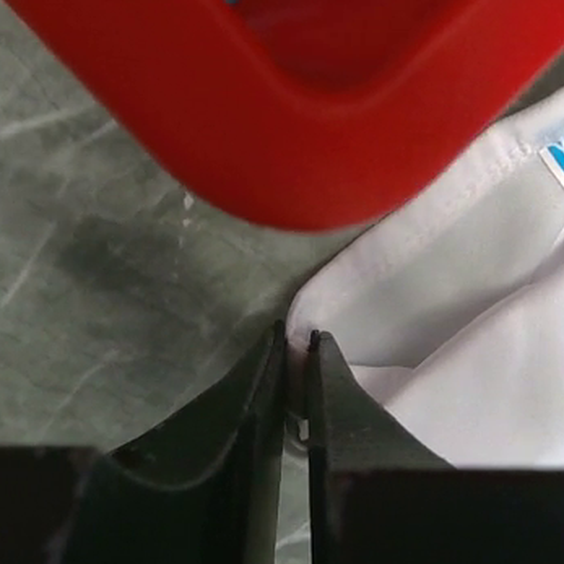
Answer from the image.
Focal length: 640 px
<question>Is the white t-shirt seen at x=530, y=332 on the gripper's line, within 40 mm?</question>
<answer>No</answer>
